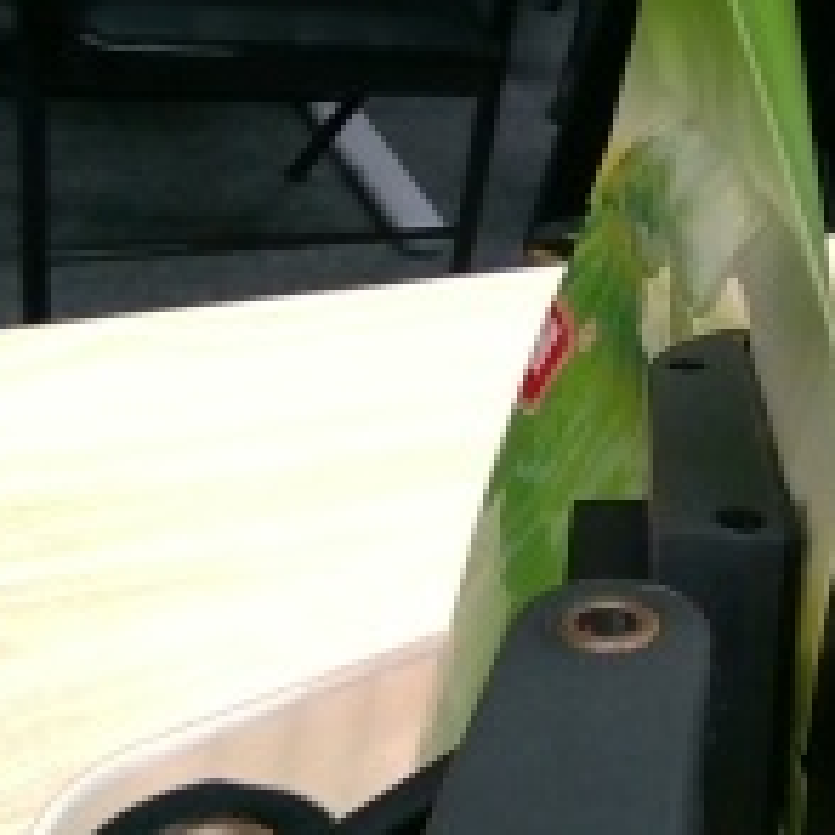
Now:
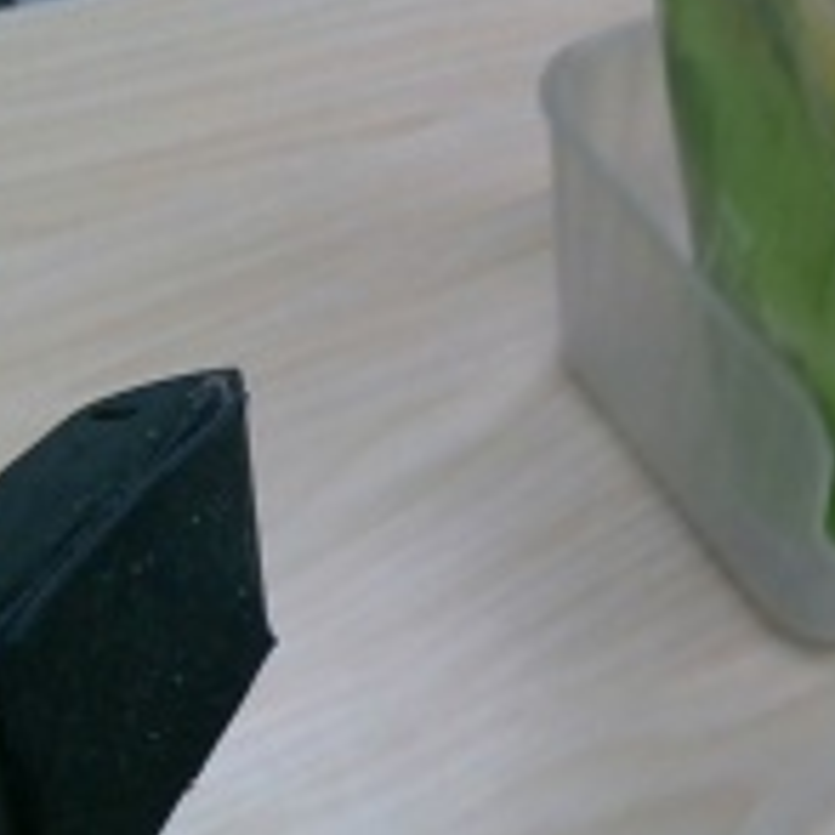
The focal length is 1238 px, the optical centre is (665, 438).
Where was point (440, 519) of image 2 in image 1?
out of view
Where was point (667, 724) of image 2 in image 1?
out of view
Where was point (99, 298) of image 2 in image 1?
out of view
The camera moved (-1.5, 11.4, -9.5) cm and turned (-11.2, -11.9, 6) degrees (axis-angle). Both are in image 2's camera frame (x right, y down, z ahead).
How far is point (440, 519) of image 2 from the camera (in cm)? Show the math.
Same point in image 1: out of view, so can't triangulate
Depth ≈ 32.0 cm
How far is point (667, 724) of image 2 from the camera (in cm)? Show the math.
Same point in image 1: out of view, so can't triangulate
Depth ≈ 29.2 cm
